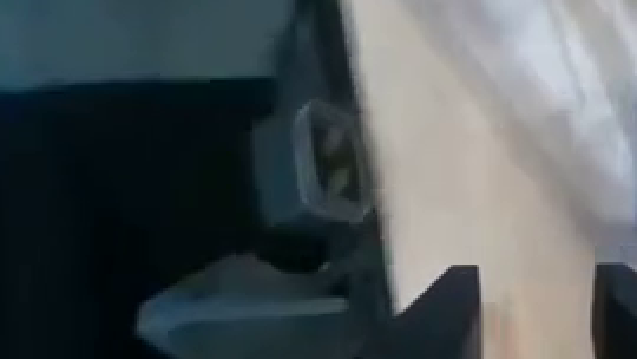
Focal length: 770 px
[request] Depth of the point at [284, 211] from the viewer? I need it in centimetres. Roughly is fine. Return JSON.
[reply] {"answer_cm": 30}
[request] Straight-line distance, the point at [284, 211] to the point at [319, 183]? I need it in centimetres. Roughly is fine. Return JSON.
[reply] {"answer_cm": 2}
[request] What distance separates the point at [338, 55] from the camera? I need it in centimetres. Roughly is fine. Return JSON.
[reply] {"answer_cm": 37}
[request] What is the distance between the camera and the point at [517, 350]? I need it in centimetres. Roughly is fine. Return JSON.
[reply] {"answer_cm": 30}
